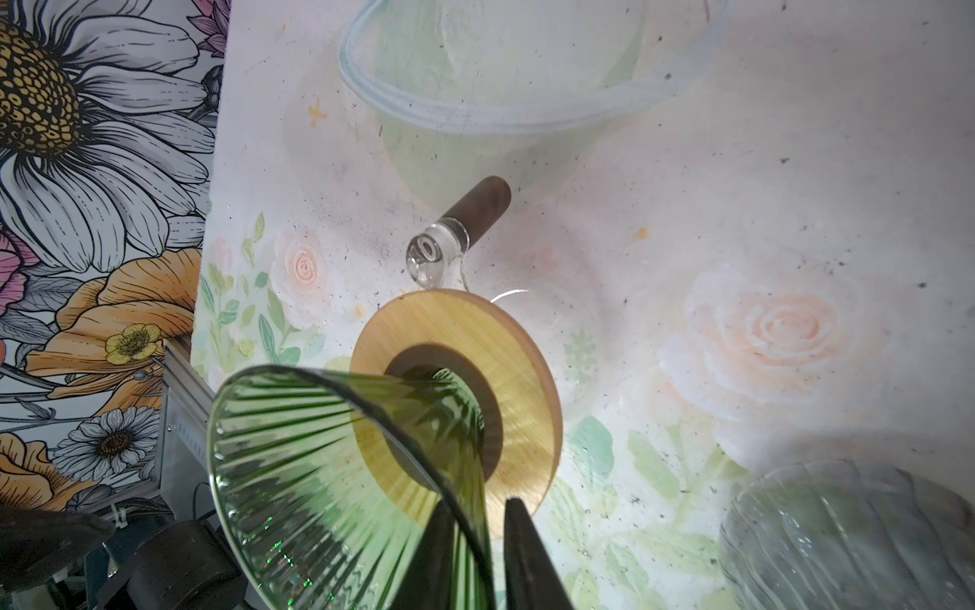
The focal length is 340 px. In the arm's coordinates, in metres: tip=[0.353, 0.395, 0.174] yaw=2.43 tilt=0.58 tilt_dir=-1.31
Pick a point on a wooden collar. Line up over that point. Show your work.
Wooden collar: pixel (519, 343)
Going straight down, the gripper lands at: (520, 456)
Offset right in the image ≈ -0.001 m
Offset up in the image ≈ 0.039 m
Image right, in the arm's axes = (cos(yaw), sin(yaw)) = (cos(2.43), sin(2.43)) = (-0.757, 0.653)
Image up, in the arm's axes = (-sin(yaw), cos(yaw)) = (-0.653, -0.757)
Move = offset right × image right + offset up × image up = -0.001 × (-0.757, 0.653) + 0.039 × (-0.653, -0.757) = (-0.025, -0.030) m
New position = tip + move = (0.353, 0.395) + (-0.025, -0.030) = (0.328, 0.365) m
Length of the move = √((-0.025)² + (-0.030)²) = 0.039 m
Lined up before moving (within 0.02 m)? 0.039 ≥ 0.02, so no
